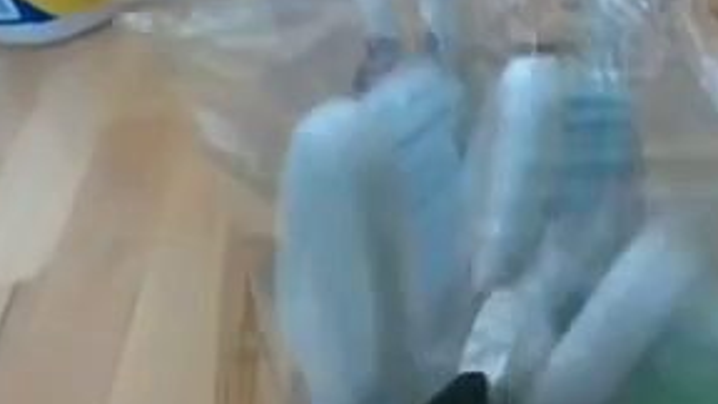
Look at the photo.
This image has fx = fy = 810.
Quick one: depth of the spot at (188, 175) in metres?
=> 0.372 m
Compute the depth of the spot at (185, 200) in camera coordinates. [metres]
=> 0.360 m
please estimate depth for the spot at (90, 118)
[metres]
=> 0.423 m
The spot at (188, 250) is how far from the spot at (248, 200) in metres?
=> 0.033 m
